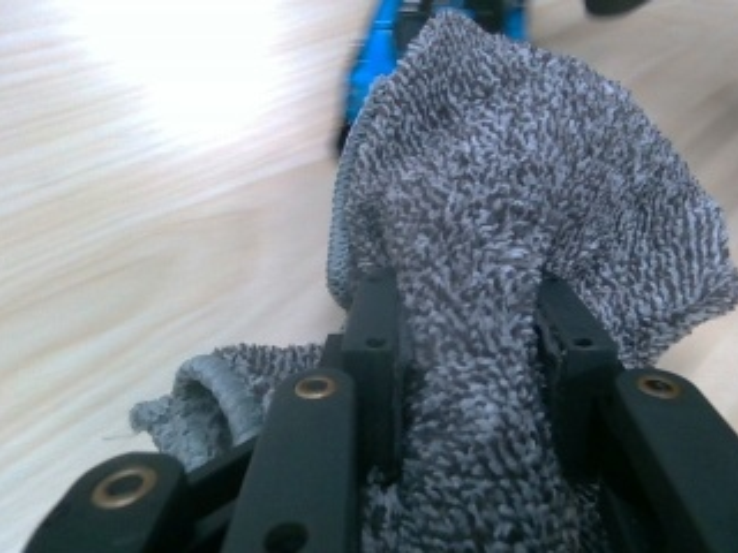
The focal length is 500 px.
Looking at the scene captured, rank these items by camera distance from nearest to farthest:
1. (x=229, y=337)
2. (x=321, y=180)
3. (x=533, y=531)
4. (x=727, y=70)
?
(x=533, y=531) < (x=229, y=337) < (x=321, y=180) < (x=727, y=70)

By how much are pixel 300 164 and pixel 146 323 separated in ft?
0.25

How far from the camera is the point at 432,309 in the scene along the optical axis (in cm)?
8.2

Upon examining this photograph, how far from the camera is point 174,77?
20.2 centimetres

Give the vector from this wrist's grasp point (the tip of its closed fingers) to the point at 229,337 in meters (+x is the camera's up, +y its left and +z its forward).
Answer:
(-0.010, 0.059, 0.036)

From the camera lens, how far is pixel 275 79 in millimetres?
207

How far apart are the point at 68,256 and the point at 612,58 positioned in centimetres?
25.0

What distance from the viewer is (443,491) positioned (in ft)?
0.23

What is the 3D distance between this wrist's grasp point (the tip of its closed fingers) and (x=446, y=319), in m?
0.03

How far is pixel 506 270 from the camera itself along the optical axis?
82mm

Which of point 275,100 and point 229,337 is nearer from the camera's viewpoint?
point 229,337

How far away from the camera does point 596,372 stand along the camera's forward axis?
69 mm

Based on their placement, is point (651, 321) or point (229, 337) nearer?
point (651, 321)

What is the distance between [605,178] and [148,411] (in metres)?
0.12

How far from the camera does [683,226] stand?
9.7 cm

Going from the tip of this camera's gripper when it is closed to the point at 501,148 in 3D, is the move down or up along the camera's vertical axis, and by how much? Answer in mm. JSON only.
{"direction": "up", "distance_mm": 31}

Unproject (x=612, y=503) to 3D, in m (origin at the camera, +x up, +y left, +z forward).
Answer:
(-0.030, -0.032, 0.062)

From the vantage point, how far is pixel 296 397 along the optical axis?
0.216ft

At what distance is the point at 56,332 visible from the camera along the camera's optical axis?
14.5cm

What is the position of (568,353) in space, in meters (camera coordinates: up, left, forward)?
(-0.011, -0.028, 0.069)

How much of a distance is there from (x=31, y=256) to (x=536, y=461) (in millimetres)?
154

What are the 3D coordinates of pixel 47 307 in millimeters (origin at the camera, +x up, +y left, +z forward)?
(-9, 90, 149)

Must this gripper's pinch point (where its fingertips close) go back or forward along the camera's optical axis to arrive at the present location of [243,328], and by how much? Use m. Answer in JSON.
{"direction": "forward", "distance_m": 0.038}

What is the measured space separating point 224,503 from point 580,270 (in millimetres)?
74

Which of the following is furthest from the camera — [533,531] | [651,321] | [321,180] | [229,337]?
[321,180]

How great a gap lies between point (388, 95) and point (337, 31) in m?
0.15

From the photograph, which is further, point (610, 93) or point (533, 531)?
point (610, 93)
